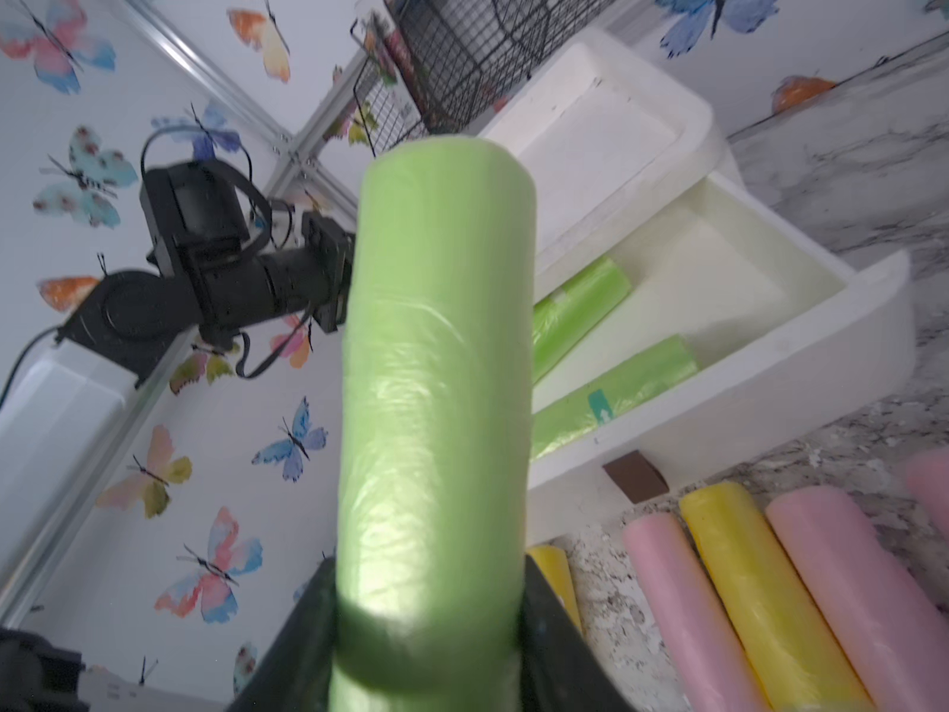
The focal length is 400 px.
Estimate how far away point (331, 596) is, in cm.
8.2
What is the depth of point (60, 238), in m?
0.57
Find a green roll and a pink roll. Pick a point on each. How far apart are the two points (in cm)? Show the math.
Green roll: at (438, 324), depth ≈ 8.4 cm
Pink roll: at (719, 680), depth ≈ 26.4 cm
Offset in the image plane ≈ 28.6 cm
Depth offset = 26.4 − 8.4 = 18.0 cm
Straight-line distance = √(offset in the image plane² + depth offset²) = √(28.6² + 18.0²) = 33.8 cm
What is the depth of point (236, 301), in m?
0.33
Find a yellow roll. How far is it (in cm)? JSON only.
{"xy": [806, 676], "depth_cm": 23.9}
